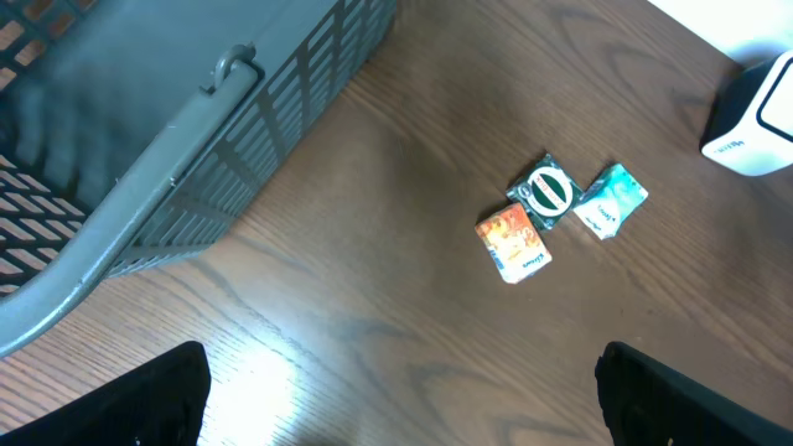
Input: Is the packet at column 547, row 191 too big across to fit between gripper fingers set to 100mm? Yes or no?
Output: no
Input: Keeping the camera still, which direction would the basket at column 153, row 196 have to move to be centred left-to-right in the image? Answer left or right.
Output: right
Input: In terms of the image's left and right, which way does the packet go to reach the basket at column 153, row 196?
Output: left
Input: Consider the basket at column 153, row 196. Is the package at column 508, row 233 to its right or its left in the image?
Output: right
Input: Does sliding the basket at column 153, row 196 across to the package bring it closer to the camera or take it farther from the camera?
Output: farther
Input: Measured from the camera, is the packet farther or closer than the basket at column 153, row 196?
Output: farther
